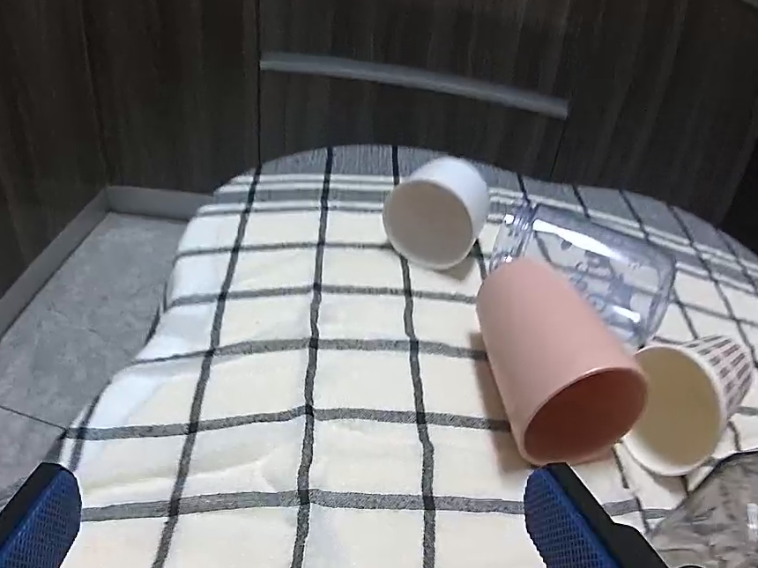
(1) After the wrist spins the camera half a turn around its viewing axis, where would the white cup @ (437,224) be relative to the paper cup @ (688,409): left or right?
Solution: right
(2) Imagine wiping the image blank with a sideways stroke beginning at the right border. Does the pink cup @ (561,369) vanish ahead of the centre point?
Solution: yes
(3) Which direction should the paper cup @ (688,409) be nudged, left or right, to bring it sideways toward the white cup @ (437,224) in the picture?
Solution: left
(4) Which wording, farther from or closer to, turns 'the white cup @ (437,224) is ___ the lens than the paper cup @ (688,409)' into a correct statement?
Solution: farther from
